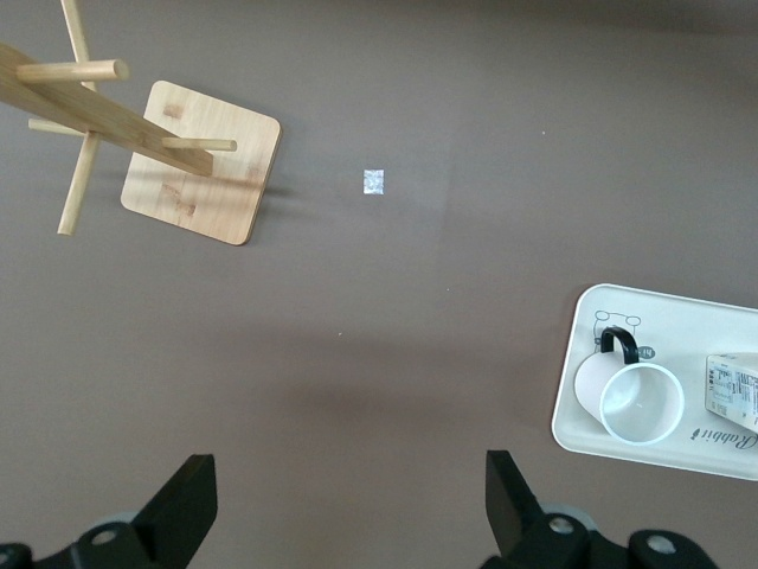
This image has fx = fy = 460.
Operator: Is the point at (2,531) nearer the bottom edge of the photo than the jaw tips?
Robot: yes
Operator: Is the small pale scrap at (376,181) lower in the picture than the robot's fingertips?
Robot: no
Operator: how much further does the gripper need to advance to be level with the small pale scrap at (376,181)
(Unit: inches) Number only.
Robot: 16.5
